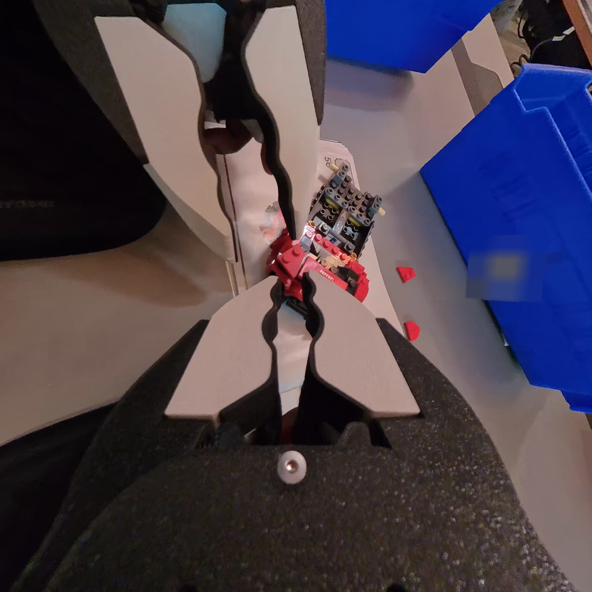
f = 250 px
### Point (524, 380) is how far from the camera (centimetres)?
28.1 centimetres

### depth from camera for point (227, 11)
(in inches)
3.9 inches

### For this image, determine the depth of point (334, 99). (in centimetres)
24.0 centimetres

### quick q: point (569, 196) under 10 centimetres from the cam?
no

